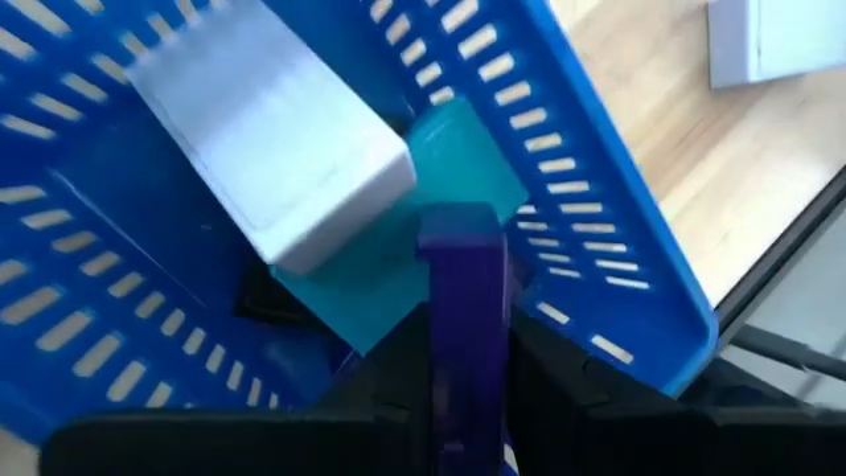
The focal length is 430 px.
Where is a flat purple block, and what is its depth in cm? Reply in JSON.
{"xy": [461, 286], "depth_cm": 7.3}
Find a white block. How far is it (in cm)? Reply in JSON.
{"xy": [271, 146], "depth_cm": 8.0}
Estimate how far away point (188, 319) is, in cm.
11.4
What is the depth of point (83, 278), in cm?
9.5
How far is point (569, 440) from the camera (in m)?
0.06
